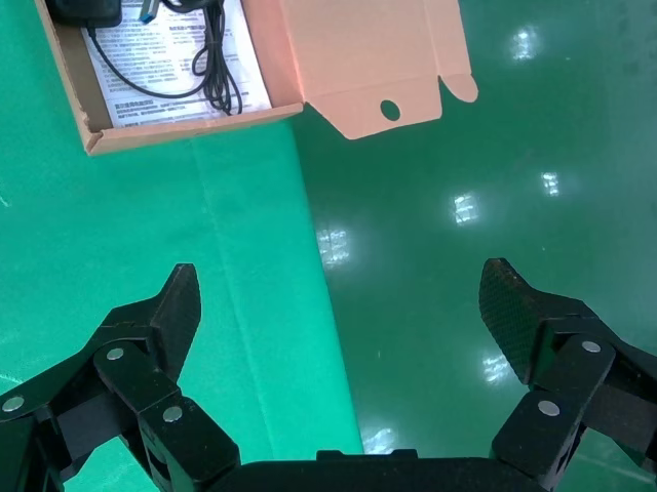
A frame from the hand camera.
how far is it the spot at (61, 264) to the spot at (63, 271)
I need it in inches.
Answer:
That's roughly 0.2 inches.
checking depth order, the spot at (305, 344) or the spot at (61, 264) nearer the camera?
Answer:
Closer: the spot at (61, 264)
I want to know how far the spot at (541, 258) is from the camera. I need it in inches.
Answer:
26.3 inches or so.
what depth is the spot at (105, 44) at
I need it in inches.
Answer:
13.6 inches.
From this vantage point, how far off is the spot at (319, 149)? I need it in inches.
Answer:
Maybe 18.6 inches.
